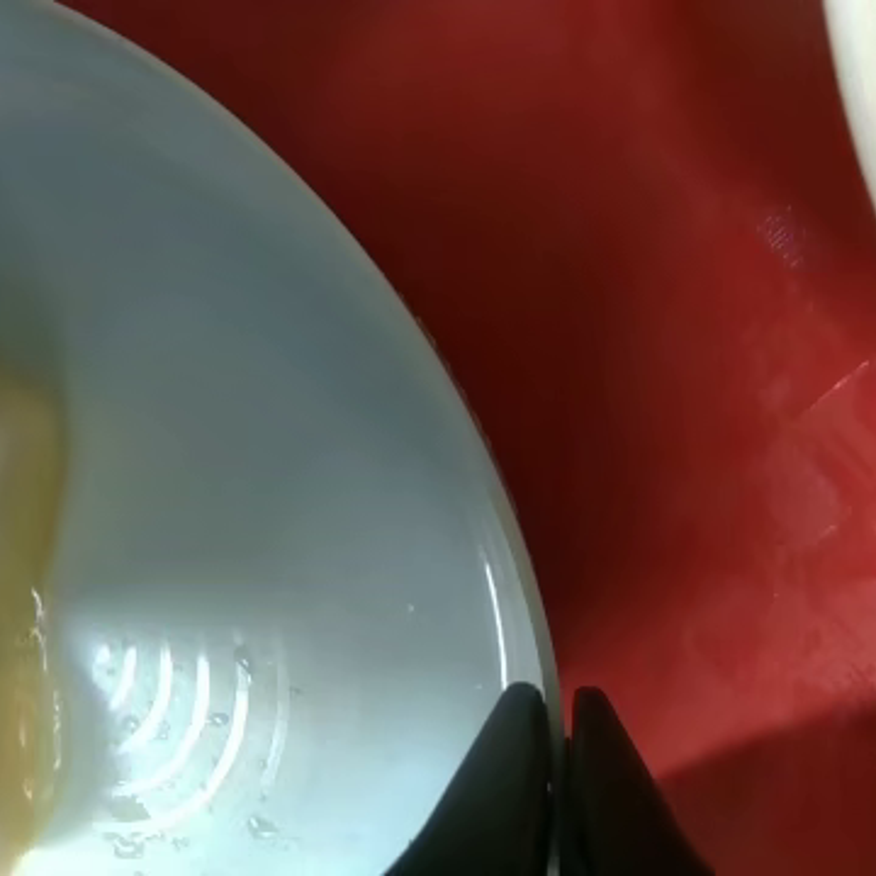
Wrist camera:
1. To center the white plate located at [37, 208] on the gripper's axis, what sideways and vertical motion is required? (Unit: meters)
0.075 meters left / 0.054 meters up
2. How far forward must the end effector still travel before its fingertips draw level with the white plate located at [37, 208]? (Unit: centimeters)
4.5 centimeters
